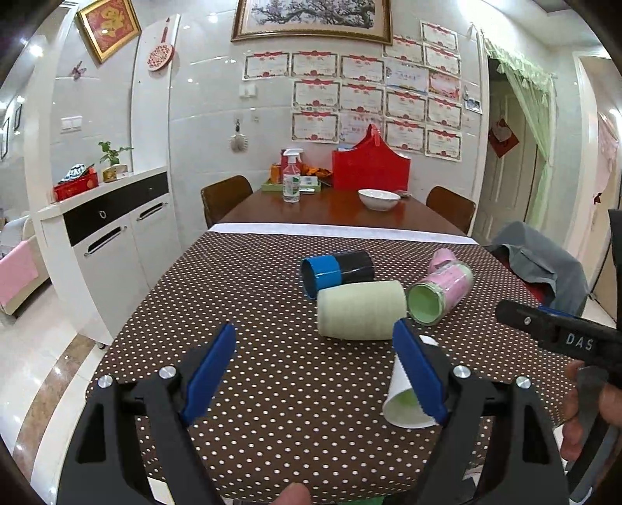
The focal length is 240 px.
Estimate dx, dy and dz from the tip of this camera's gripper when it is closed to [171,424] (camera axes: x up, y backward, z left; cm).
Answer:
(-1.2, 8.4, 4.0)

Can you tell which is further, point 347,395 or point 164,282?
point 164,282

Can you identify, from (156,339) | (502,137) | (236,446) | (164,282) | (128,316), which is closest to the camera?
(236,446)

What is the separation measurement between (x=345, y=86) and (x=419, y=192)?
2.662ft

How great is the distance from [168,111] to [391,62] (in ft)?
4.747

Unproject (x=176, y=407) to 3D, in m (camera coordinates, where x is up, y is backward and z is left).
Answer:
(-0.047, -0.057, 0.044)

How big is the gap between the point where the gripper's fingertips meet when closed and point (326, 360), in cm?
17.2

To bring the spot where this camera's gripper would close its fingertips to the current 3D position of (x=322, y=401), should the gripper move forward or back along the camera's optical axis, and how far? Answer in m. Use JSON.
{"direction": "forward", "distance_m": 0.093}

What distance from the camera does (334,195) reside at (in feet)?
3.545

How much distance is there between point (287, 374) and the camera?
0.835 ft

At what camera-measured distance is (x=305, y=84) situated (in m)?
1.114

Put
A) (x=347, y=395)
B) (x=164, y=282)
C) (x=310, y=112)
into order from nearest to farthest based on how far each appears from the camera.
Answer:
(x=347, y=395)
(x=164, y=282)
(x=310, y=112)

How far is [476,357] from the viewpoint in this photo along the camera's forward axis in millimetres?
262

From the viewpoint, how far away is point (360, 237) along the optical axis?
2.031 ft

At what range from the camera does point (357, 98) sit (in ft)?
3.775

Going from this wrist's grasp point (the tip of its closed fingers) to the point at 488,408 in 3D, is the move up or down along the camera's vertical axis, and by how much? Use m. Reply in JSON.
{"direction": "down", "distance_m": 0.018}

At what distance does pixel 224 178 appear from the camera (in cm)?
138.0

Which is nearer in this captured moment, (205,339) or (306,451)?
(306,451)

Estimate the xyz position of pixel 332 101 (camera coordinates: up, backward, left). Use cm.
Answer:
(91.8, -116.3, -11.6)

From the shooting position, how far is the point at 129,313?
3.316ft

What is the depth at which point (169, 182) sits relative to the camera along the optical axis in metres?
1.357

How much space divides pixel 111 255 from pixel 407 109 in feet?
5.982

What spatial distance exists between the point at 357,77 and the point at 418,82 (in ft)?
1.287

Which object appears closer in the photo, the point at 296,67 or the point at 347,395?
the point at 347,395

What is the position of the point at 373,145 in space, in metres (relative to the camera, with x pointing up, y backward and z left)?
(0.584, -1.096, -0.306)

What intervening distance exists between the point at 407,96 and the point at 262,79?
2.871ft

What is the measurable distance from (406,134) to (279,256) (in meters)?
1.228
